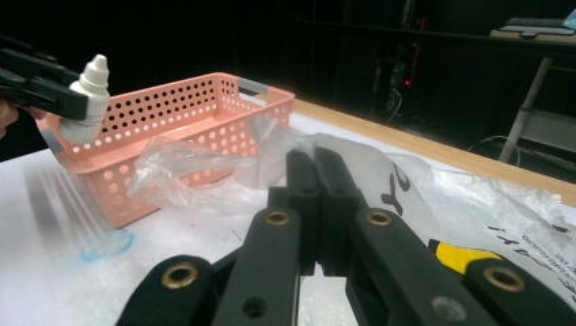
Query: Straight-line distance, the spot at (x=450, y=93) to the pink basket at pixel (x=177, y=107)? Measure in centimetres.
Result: 163.8 cm
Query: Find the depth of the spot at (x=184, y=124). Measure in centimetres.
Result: 54.0 cm
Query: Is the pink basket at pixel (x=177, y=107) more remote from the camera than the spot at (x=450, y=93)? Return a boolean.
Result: false
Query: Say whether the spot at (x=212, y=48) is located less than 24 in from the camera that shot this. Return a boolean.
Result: false
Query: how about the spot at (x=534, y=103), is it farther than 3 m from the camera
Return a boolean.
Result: false
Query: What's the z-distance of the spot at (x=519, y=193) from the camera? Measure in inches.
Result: 12.1 in
